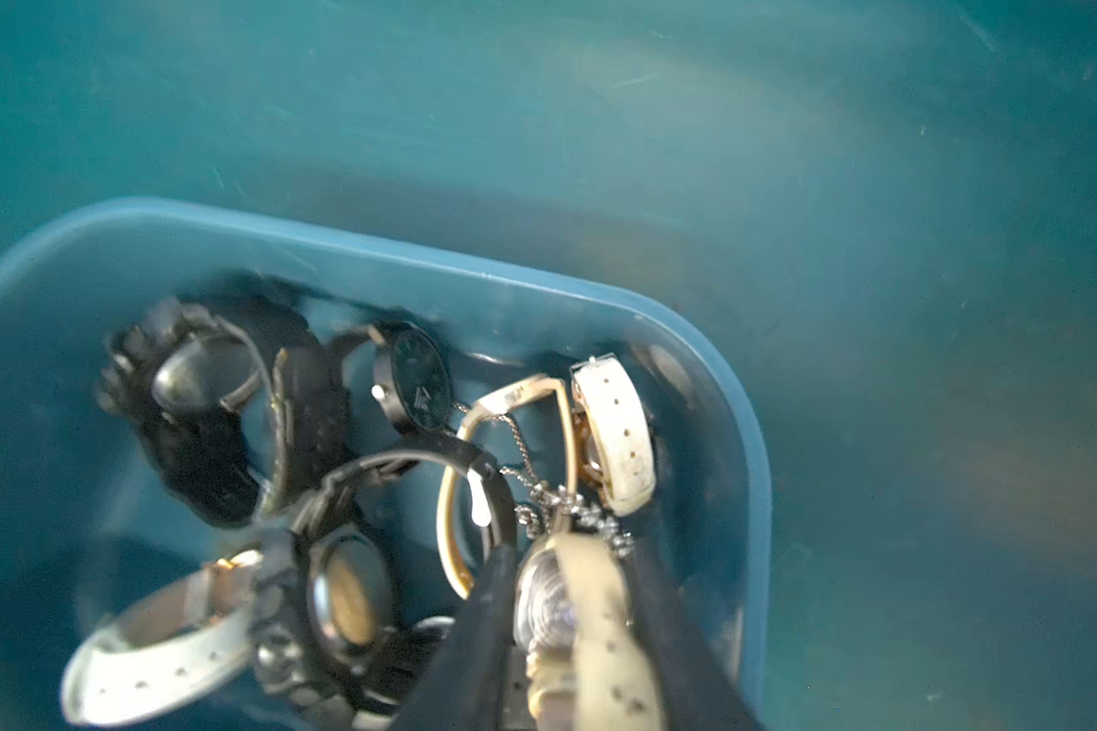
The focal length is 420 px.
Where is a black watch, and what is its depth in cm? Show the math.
Location: (207, 350)
Edges: (157, 306), (305, 490)
Size in pixels = sqrt((305 - 157)^2 + (490 - 306)^2) = 236 px
True size ≈ 7.8 cm
Depth = focal length * true size / size in pixels = 420 * 7.8 / 236 = 13.9 cm
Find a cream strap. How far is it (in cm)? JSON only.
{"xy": [535, 388], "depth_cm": 15.1}
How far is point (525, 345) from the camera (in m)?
0.168
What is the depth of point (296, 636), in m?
0.111
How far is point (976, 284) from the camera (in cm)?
18.9
